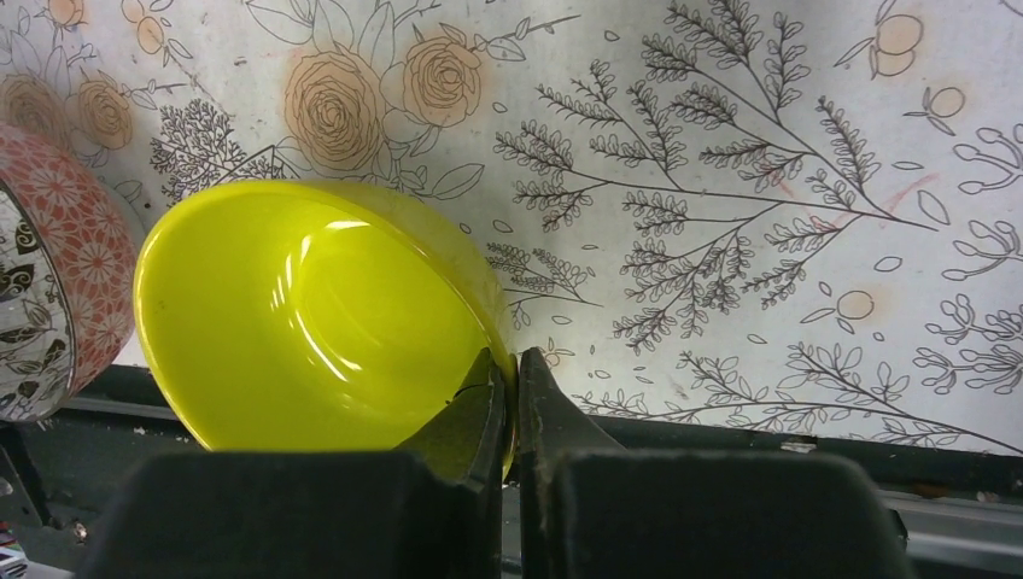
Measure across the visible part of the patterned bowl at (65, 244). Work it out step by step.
Real span ≈ 8.6 cm
Edges: (67, 152), (67, 398)
Span in the image = 398 - 152 = 246 px
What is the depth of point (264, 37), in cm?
17.2
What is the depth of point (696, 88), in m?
0.140
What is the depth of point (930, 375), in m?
0.147
